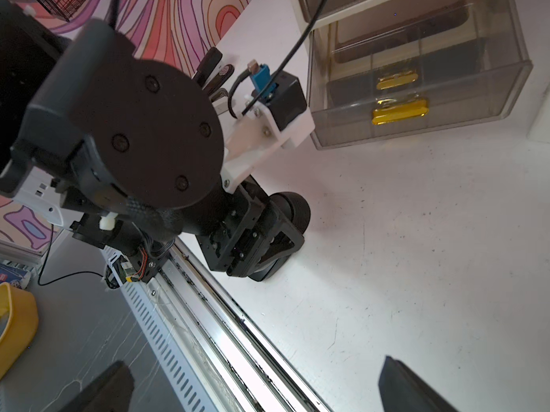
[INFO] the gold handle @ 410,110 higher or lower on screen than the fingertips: Higher.
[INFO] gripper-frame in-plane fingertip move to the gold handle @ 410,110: Right by 15cm, up by 6cm.
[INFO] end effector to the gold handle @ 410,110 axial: 23cm.
